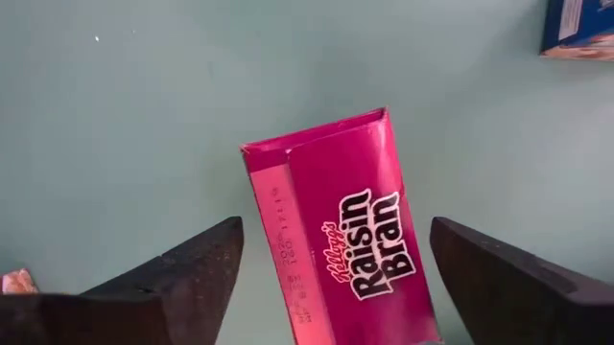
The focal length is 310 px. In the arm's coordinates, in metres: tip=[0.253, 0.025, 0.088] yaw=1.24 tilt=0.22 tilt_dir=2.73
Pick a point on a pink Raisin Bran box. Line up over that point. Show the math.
Pink Raisin Bran box: at (341, 241)
Spot straight below the gripper: (338, 229)
Offset right in the picture ≈ -0.003 m
Offset up in the picture ≈ 0.004 m
Picture right, in the arm's axes = (cos(yaw), sin(yaw)) = (cos(1.24), sin(1.24)) = (0.325, 0.946)
Picture up, in the arm's axes = (-sin(yaw), cos(yaw)) = (-0.946, 0.325)
Move = offset right · picture right + offset up · picture up = -0.003 · (0.325, 0.946) + 0.004 · (-0.946, 0.325) = (-0.005, -0.002) m
Goal = tip + move = (0.253, 0.025) + (-0.005, -0.002) = (0.248, 0.023) m
Distance to move = √((-0.005)² + (-0.002)²) = 0.005 m
Lined up before the move (within 0.02 m)? 0.005 < 0.02, so yes
